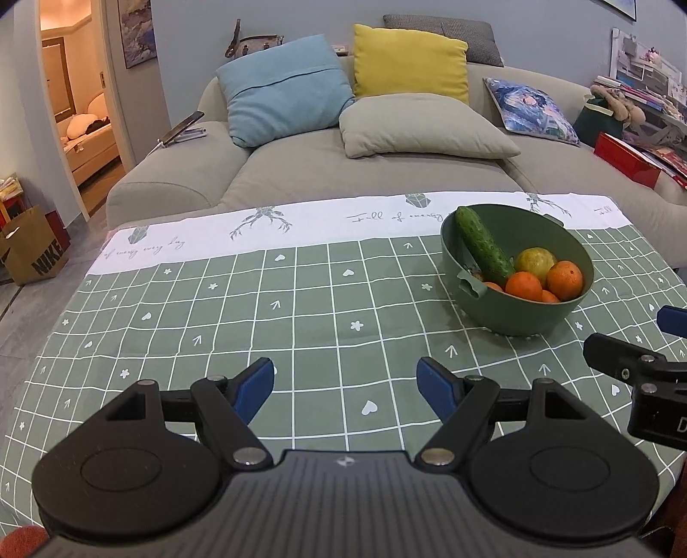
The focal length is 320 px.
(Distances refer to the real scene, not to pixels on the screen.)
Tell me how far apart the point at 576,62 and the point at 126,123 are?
10.697ft

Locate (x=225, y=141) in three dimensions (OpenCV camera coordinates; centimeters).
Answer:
(-37.7, -45.8, 88.0)

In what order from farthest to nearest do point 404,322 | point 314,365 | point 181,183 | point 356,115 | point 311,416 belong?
point 356,115, point 181,183, point 404,322, point 314,365, point 311,416

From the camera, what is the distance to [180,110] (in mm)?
1206

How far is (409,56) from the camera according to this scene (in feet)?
2.990

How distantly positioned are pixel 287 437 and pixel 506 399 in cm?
22.6

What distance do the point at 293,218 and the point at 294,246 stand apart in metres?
0.091

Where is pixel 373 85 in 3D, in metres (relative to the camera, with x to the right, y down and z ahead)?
(0.097, -0.707, 0.959)

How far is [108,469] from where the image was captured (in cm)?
4.4

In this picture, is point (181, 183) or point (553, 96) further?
point (553, 96)

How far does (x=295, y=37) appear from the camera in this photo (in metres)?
1.047

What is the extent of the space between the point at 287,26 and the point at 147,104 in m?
1.687

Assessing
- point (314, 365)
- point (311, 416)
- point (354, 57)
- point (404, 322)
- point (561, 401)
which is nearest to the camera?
point (561, 401)

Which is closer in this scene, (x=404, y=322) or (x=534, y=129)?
(x=404, y=322)

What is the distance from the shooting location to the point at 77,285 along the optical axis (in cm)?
116.7

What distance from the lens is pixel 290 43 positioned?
0.917 m

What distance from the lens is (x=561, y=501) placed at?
39 millimetres

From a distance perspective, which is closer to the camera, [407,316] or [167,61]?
[407,316]

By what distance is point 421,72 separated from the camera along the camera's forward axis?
0.927 metres

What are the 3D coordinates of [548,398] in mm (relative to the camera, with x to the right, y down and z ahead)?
(62, 34, 78)

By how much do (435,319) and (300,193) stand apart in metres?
0.411

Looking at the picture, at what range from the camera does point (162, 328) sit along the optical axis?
365mm

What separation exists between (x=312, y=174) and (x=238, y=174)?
0.247 metres
